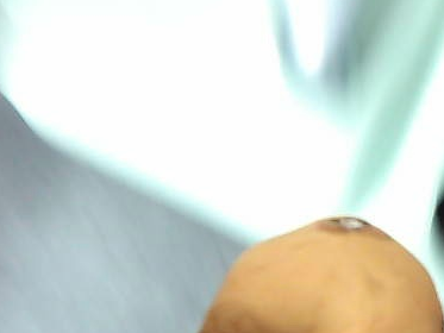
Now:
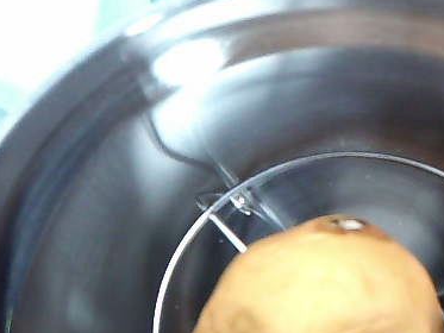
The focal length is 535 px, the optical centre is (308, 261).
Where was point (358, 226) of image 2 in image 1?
moved
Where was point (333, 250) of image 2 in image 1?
moved
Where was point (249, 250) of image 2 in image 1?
moved
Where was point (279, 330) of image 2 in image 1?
moved
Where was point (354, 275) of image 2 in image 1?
moved
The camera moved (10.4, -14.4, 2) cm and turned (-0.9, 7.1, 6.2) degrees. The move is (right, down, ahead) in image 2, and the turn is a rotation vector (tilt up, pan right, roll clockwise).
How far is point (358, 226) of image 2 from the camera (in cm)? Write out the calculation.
Match in image 1: it moved, so can't triangulate
Depth ≈ 9.6 cm
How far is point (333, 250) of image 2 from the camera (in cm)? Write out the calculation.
Match in image 1: it moved, so can't triangulate
Depth ≈ 9.1 cm
